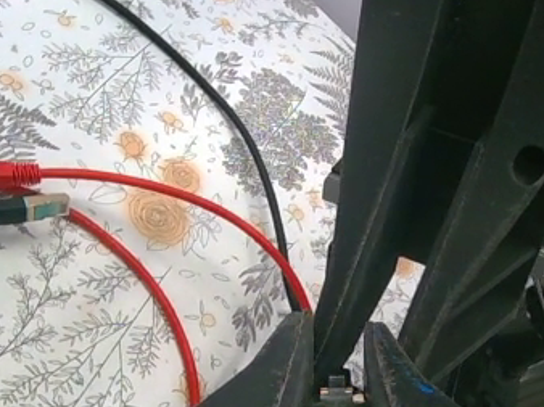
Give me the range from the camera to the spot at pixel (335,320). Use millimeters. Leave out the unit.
151
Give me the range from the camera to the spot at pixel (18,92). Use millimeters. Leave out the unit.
421
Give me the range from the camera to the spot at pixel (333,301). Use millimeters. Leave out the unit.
153
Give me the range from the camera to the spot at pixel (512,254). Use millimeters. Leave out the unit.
171
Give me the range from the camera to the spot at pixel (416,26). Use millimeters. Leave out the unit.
151
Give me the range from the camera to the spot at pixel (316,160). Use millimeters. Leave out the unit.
554
